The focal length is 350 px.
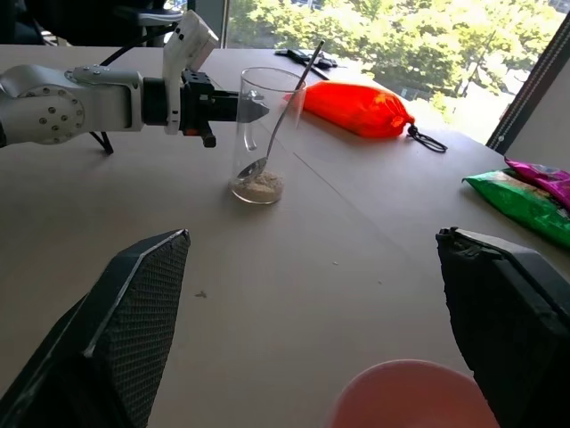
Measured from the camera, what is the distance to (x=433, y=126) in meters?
0.676

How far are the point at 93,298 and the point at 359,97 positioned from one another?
0.552 metres

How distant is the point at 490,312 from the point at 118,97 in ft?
1.093

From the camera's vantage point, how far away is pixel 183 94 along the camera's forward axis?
335 mm

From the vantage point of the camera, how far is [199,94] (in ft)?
1.103

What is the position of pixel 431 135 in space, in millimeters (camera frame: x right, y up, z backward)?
(272, 151, -637)

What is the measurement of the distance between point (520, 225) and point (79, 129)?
523 millimetres

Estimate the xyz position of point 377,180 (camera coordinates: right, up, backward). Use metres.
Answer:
(0.128, 0.050, -0.472)

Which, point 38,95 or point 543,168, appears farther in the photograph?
point 543,168

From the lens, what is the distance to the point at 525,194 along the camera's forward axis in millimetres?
452

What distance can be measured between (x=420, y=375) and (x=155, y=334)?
178 mm

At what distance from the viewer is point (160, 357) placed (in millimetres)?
77

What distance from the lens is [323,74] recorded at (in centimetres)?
75.4

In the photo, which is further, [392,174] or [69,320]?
[392,174]

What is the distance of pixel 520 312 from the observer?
0.210ft

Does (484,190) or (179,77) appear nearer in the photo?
(179,77)

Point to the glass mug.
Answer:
(260, 134)

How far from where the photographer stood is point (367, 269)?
0.337m
